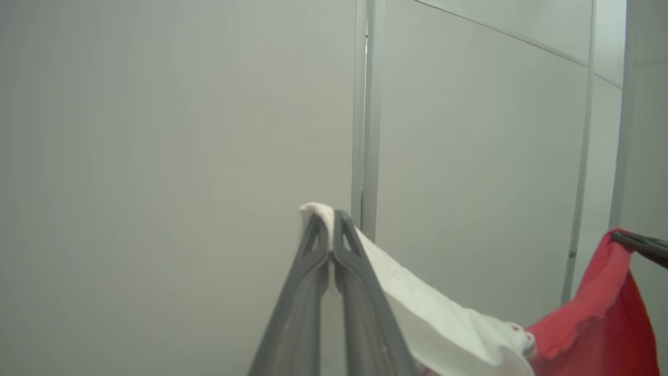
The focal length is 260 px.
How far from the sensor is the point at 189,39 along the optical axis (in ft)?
1.419

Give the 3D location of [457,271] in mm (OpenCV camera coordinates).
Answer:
(337, 196, 696)

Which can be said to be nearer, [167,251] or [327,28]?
[167,251]

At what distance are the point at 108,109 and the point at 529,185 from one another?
1.038m

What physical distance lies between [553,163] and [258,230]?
3.018 ft

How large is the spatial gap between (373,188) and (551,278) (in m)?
0.788

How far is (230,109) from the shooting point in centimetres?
47.8

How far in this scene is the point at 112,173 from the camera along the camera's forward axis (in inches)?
16.01

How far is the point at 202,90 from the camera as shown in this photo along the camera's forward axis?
452mm

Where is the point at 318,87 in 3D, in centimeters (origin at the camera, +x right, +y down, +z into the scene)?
(-3.2, -23.3, 53.6)

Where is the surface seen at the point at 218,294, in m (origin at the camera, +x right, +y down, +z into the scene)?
(-0.228, 0.188, 0.503)

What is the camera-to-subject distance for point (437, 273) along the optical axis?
0.672 m

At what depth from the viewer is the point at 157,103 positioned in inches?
16.71

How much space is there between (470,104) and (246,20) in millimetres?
556

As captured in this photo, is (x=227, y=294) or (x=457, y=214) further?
(x=457, y=214)

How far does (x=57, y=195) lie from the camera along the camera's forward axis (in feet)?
1.230

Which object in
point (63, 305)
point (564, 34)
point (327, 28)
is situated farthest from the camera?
point (564, 34)

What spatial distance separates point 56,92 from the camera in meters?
0.361

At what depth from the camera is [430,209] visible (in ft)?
2.110

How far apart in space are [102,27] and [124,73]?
7.4 cm

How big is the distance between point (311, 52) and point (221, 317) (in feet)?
1.870

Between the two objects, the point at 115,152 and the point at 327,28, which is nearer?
the point at 115,152

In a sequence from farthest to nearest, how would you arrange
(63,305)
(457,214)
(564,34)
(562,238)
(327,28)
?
(562,238) > (564,34) > (457,214) > (327,28) > (63,305)
